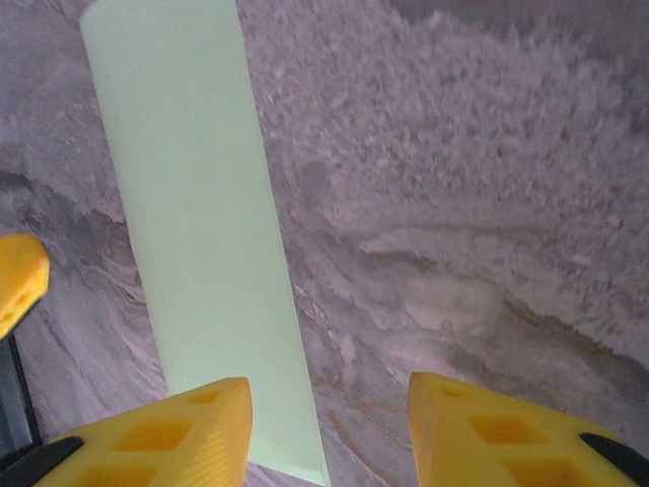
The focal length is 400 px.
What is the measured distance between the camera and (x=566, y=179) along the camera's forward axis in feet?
0.25

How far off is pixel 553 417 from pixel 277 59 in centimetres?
10.9

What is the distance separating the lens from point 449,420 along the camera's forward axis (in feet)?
0.22

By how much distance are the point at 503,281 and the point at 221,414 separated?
2.56 inches

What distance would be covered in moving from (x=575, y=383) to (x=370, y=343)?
5.1cm

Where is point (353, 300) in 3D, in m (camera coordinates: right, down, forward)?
(0.008, 0.017, 0.116)

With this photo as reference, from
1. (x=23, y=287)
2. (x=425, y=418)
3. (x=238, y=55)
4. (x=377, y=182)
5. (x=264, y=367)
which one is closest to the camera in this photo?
(x=425, y=418)

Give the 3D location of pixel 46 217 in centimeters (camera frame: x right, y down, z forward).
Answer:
(-19.0, -1.8, 26.6)

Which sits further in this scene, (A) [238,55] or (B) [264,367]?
(B) [264,367]

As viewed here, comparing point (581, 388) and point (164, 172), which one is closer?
point (581, 388)

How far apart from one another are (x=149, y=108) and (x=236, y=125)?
2.14 inches

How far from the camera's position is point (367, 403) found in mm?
121

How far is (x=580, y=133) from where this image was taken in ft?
0.24

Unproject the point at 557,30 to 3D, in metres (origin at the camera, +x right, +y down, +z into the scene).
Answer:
(0.042, -0.039, 0.072)

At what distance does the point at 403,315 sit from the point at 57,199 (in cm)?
23.9

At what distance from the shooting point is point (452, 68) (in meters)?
0.09

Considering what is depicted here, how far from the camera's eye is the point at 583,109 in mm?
72

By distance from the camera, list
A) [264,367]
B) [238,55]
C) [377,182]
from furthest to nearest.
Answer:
1. [264,367]
2. [238,55]
3. [377,182]

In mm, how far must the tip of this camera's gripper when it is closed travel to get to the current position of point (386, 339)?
26

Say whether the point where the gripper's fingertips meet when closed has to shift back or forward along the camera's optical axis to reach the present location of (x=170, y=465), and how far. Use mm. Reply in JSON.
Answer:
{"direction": "back", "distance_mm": 36}

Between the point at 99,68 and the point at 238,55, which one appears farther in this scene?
the point at 99,68

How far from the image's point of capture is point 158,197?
0.17 meters

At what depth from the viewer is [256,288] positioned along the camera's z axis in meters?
0.14

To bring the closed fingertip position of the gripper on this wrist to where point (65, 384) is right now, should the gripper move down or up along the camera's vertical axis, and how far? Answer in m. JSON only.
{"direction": "down", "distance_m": 0.082}

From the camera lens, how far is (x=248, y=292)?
0.478 ft

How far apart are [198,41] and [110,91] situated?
0.07m

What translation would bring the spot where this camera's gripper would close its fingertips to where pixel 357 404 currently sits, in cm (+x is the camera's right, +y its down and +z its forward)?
(0.9, 1.5, 3.1)
